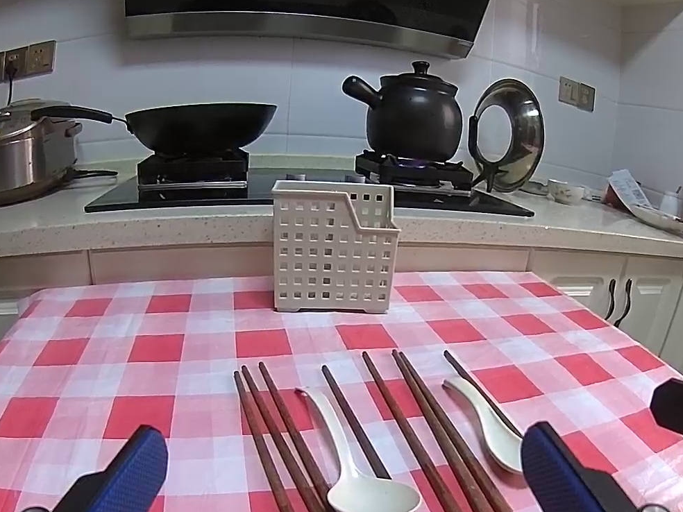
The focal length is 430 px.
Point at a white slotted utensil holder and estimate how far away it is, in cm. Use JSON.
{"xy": [336, 235], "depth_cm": 48.0}
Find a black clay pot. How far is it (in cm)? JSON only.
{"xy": [414, 119], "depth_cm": 79.3}
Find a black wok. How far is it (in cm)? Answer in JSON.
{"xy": [194, 129], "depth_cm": 67.2}
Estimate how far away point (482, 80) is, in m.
1.134
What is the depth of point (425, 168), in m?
0.835
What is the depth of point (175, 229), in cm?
54.4
